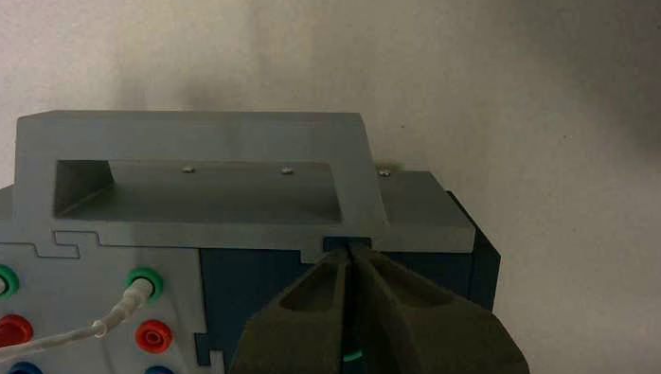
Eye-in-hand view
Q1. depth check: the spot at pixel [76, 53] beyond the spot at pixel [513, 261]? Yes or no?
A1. No

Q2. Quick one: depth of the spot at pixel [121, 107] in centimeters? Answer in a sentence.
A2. The spot at pixel [121, 107] appears at a camera distance of 21.9 centimeters.

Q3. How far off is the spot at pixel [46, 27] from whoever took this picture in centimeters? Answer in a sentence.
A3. The z-distance from the camera to the spot at pixel [46, 27] is 20.6 centimeters.

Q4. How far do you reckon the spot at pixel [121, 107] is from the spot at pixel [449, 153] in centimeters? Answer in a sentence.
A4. Taking depth into account, the spot at pixel [121, 107] and the spot at pixel [449, 153] are 17.9 centimeters apart.

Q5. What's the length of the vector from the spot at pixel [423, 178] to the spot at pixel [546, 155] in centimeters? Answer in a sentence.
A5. The direct distance between the spot at pixel [423, 178] and the spot at pixel [546, 155] works out to 7.3 centimeters.

